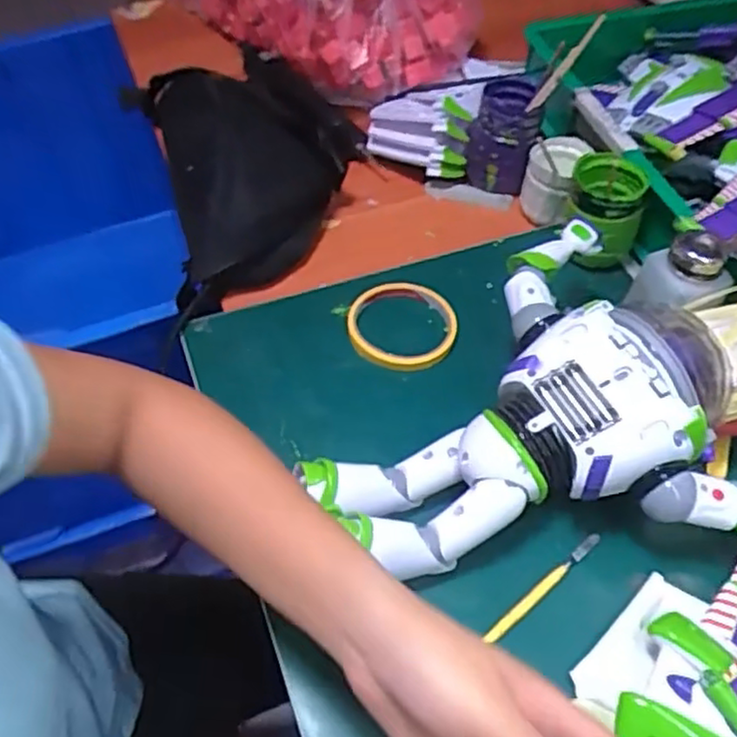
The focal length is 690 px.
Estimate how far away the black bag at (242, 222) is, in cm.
69.9
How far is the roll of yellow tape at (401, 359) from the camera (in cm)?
57.8
